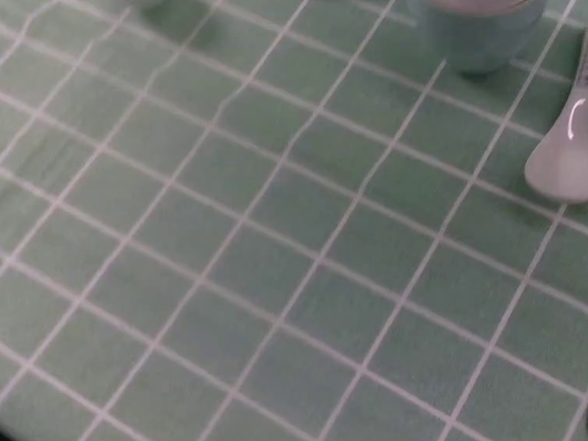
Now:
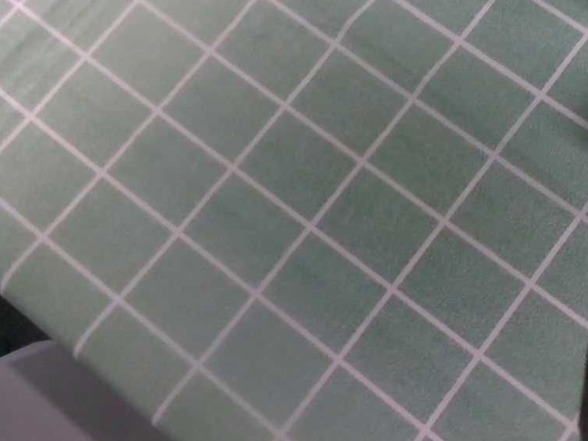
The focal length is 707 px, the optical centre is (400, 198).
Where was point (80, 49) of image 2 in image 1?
[51, 196]
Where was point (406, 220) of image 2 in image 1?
[367, 304]
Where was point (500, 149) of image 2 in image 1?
[443, 230]
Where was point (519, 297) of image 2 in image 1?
[482, 361]
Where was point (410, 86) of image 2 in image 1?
[354, 187]
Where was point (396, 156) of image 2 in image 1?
[350, 249]
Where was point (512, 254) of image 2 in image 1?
[469, 322]
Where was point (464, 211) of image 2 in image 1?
[420, 289]
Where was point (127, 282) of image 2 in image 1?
[110, 396]
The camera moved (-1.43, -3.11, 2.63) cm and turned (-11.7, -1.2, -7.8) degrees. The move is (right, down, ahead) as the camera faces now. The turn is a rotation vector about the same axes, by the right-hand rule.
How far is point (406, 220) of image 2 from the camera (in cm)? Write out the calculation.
Same point in image 1: (367, 304)
Lens distortion: small
Without the rotation = (367, 304) rotated by (11.7, 1.2, 7.8) degrees = (378, 155)
Disparity in y = 155 - 220 = -65 px
Pixels from centre = 155 - 198 = -43 px
Depth = (focal length * move down - pixels from centre * move ahead) / disparity = (707 * (-3.11) - (-43) * 2.63) / (-65) = (-2198.77 - (-113.09)) / (-65) = -2085.68 / (-65) = 32.1 cm
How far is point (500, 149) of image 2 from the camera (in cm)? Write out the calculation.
Same point in image 1: (443, 230)
Lens distortion: small
Without the rotation = (443, 230) rotated by (11.7, 1.2, 7.8) degrees = (464, 92)
Disparity in y = 92 - 149 = -57 px
Pixels from centre = 92 - 198 = -106 px
Depth = (focal length * move down - pixels from centre * move ahead) / disparity = (707 * (-3.11) - (-106) * 2.63) / (-57) = (-2198.77 - (-278.78)) / (-57) = -1919.99 / (-57) = 33.7 cm
